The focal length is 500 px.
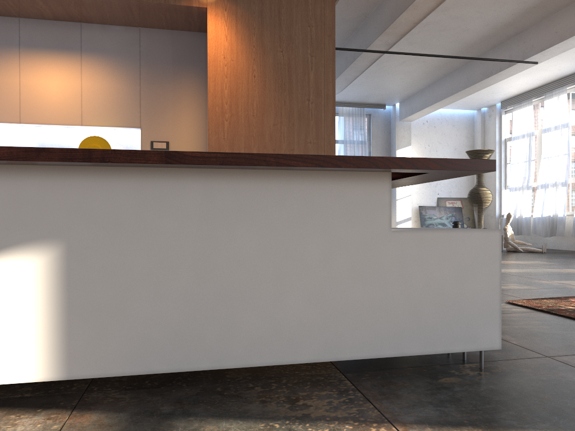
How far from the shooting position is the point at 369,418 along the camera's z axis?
1.76 m

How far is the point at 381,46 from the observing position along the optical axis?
793 cm

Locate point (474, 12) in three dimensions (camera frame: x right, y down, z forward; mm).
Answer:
(2597, -3360, 7811)

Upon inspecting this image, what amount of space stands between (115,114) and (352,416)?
3622 millimetres

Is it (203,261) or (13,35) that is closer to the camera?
(203,261)

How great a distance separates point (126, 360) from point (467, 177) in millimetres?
14205

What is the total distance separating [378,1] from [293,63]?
3940 mm

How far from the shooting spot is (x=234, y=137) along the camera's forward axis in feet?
13.4

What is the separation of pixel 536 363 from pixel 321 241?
1.27 metres

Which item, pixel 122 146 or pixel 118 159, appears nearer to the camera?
pixel 118 159

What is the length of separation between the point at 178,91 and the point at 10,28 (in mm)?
1442

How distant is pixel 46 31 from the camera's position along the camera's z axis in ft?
14.0

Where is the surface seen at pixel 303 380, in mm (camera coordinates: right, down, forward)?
(-22, 677, 2178)

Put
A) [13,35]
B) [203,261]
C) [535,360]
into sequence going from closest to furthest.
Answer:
[203,261] → [535,360] → [13,35]

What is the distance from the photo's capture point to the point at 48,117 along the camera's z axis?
4.27 m

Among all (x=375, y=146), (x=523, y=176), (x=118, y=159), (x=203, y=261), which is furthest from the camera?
(x=375, y=146)

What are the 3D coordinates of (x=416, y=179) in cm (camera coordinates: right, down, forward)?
(56, -24, 256)

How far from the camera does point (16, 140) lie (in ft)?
14.5

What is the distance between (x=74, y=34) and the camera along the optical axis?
431cm

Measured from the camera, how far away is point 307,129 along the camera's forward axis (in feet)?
13.8

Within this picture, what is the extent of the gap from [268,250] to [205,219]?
280mm

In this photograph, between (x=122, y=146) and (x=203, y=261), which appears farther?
(x=122, y=146)

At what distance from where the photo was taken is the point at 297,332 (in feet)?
6.77
